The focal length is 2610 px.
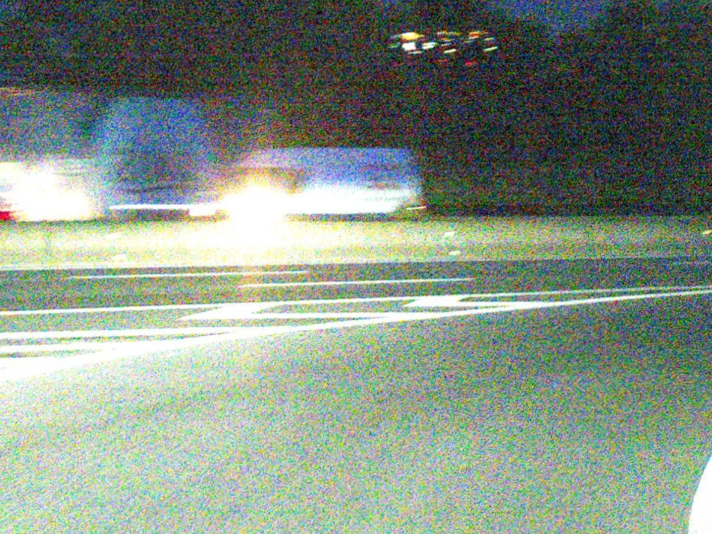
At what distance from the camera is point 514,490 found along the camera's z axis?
13799 mm

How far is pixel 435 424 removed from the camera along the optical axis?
17.2 meters

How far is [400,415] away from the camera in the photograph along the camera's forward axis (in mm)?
17757

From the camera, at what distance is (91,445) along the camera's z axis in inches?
585

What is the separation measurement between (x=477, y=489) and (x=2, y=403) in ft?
15.0

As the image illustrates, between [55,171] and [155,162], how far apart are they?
3.49m

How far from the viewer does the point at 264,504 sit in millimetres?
12625

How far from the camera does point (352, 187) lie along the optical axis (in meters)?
65.5

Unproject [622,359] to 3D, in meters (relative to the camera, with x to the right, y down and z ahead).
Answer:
(2.43, 0.83, 23.95)

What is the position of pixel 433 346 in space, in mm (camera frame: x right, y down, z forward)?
(730, 749, 24581)

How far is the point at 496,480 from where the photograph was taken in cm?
1447

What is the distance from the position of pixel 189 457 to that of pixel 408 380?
6282mm

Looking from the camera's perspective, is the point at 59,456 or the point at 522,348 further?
the point at 522,348

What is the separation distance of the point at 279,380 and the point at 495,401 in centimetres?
174

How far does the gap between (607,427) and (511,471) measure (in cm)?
291

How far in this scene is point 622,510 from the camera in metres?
13.2

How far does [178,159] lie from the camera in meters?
66.7

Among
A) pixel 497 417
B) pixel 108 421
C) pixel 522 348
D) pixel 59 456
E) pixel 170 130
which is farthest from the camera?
pixel 170 130

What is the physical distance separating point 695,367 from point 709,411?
4.19 metres

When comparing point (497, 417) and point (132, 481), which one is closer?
point (132, 481)

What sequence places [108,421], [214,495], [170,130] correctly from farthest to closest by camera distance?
[170,130] > [108,421] > [214,495]

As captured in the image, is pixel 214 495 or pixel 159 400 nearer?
pixel 214 495

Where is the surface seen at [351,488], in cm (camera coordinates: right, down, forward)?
(-2, 113, 1342)
